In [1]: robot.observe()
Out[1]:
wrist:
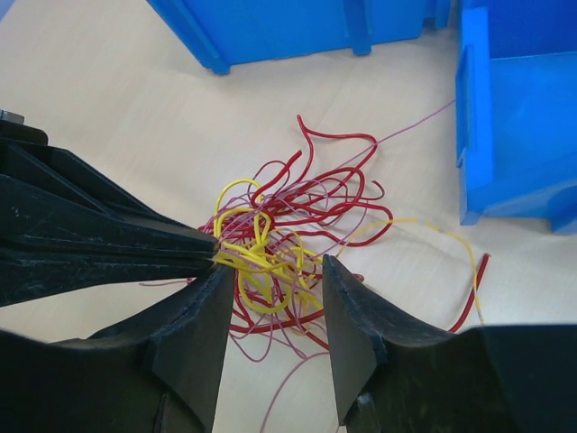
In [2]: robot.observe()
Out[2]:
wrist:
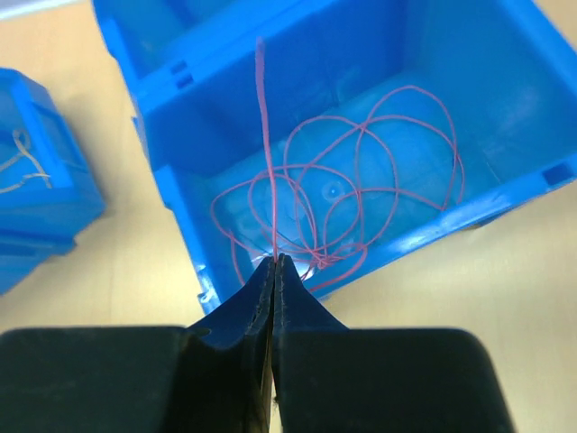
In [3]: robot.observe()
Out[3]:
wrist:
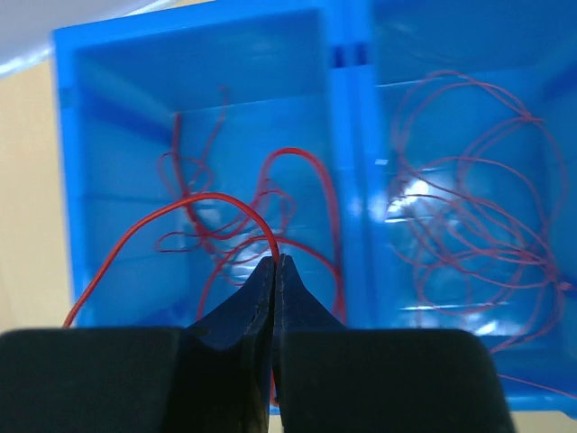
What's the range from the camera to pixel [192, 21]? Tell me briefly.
Looks like 172 mm.
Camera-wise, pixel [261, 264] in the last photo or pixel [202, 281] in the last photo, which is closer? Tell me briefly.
Should be pixel [261, 264] in the last photo.
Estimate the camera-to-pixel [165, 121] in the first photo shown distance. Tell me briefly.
356 mm from the camera.
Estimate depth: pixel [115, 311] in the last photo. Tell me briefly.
Somewhere near 196 mm.
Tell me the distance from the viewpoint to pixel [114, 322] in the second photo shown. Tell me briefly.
Looks like 317 mm.
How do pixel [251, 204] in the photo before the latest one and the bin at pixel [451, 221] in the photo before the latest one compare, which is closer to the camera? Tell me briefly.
Closer: the bin at pixel [451, 221] in the photo before the latest one
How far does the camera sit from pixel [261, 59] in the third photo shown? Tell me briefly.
Roughly 207 mm from the viewpoint.
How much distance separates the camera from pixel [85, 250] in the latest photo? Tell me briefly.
About 180 mm.
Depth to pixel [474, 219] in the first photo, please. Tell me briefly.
Around 216 mm.
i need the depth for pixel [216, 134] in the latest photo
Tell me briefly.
It's 279 mm away.
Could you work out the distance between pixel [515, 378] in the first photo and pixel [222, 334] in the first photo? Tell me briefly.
My estimate is 94 mm.
